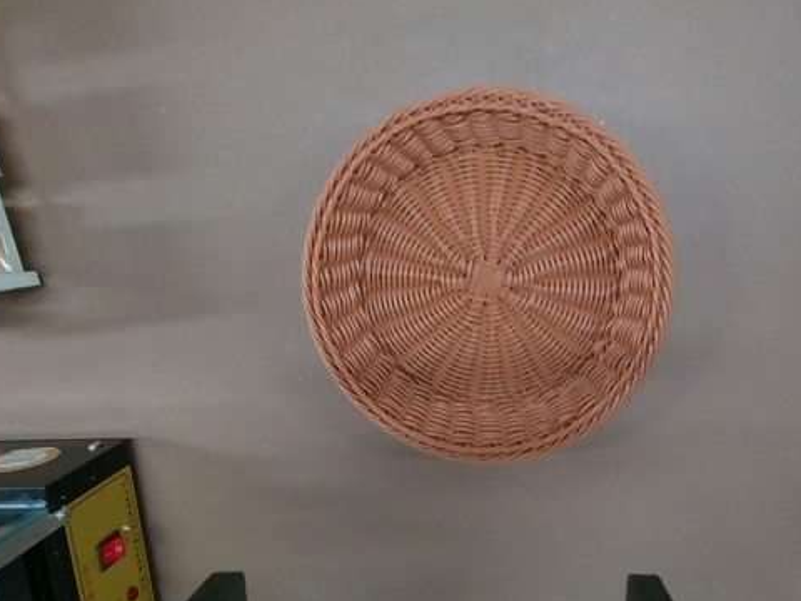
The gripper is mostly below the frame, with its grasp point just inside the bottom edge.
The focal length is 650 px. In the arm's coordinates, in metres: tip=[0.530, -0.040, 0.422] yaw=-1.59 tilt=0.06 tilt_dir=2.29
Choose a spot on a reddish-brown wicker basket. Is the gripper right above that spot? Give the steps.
Reddish-brown wicker basket: pixel (491, 259)
Where the gripper would land: (495, 338)
Offset right in the picture ≈ -0.003 m
Offset up in the picture ≈ 0.067 m
Picture right, in the arm's axes = (cos(yaw), sin(yaw)) = (cos(-1.59), sin(-1.59)) = (-0.019, -1.000)
Picture up, in the arm's axes = (-sin(yaw), cos(yaw)) = (1.000, -0.019)
Move = offset right · picture right + offset up · picture up = -0.003 · (-0.019, -1.000) + 0.067 · (1.000, -0.019) = (0.067, 0.002) m
New position = tip + move = (0.530, -0.040) + (0.067, 0.002) = (0.597, -0.038) m
Distance to move = √(0.067² + 0.002²) = 0.067 m
Lined up (within 0.02 m)? 0.067 ≥ 0.02, so no
